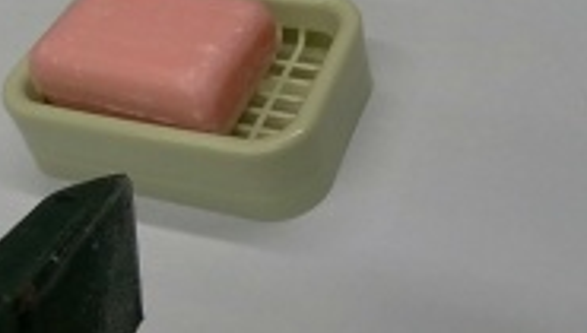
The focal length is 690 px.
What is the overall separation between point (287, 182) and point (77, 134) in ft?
0.246

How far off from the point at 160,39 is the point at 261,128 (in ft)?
0.150

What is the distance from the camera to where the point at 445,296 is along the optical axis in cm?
20.8

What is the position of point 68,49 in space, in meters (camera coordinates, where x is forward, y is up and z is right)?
(0.243, 0.040, -0.078)

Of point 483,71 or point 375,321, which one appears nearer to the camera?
point 375,321

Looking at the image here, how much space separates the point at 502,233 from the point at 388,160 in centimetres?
4.9

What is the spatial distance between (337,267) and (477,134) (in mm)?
73

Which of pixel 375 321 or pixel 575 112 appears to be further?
pixel 575 112

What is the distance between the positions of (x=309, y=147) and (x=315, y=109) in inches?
0.49

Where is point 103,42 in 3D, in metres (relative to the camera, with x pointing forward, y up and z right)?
(0.242, 0.042, -0.065)

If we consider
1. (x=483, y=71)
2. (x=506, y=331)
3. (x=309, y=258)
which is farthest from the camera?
(x=483, y=71)

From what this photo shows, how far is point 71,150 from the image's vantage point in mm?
249

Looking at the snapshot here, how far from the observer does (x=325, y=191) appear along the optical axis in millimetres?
238

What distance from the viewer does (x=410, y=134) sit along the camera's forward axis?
0.826 feet

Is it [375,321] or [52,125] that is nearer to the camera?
[375,321]

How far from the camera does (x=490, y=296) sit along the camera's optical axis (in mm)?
205

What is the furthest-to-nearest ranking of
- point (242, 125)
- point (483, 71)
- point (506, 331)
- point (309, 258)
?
point (483, 71)
point (242, 125)
point (309, 258)
point (506, 331)

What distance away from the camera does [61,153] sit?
252 mm

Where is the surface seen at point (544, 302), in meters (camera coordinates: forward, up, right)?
(0.201, -0.041, 0.075)

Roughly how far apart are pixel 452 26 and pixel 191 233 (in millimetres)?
138

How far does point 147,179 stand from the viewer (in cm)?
24.4

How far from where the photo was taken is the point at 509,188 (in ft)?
0.753

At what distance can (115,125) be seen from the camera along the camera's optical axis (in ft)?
0.760
